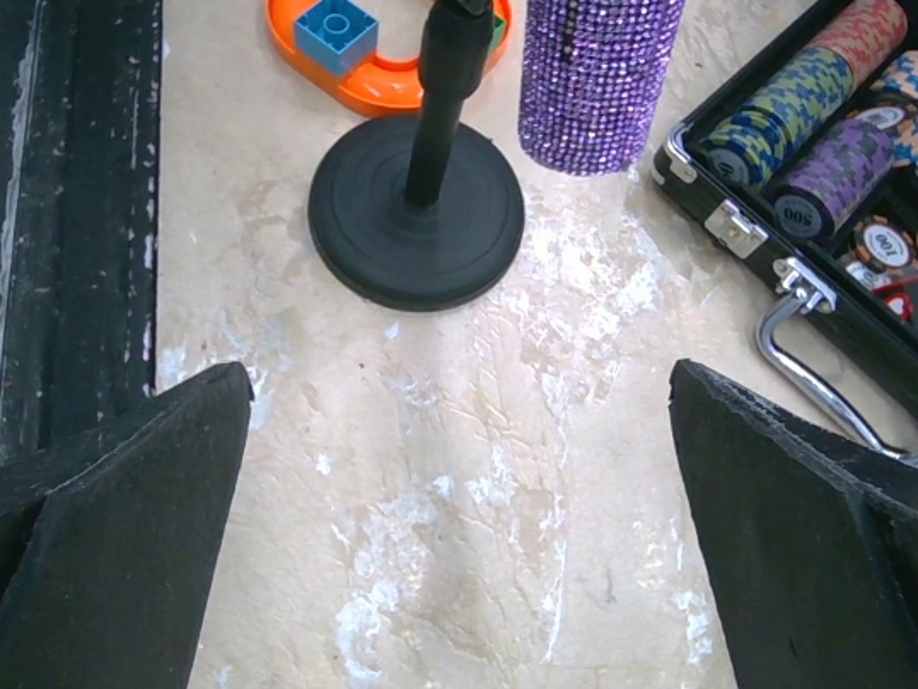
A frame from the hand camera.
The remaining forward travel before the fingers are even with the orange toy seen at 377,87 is 0.270 meters.
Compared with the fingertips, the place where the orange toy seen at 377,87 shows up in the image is higher.
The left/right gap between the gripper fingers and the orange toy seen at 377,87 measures 0.044 meters left.
